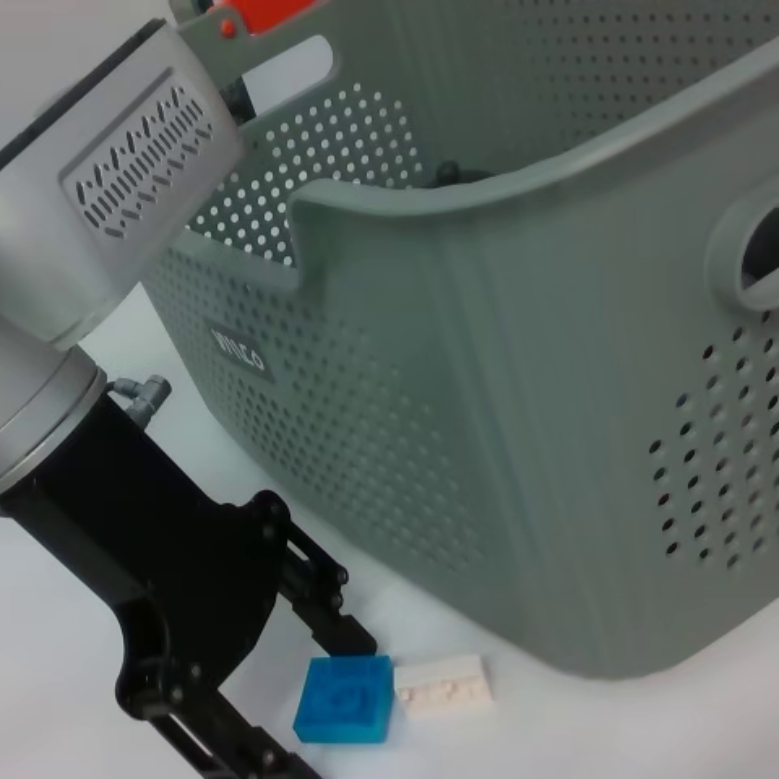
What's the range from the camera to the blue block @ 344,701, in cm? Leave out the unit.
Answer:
35.6
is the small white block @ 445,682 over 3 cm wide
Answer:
no
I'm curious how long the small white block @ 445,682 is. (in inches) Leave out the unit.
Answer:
1.3
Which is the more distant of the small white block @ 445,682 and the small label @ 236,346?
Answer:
small label
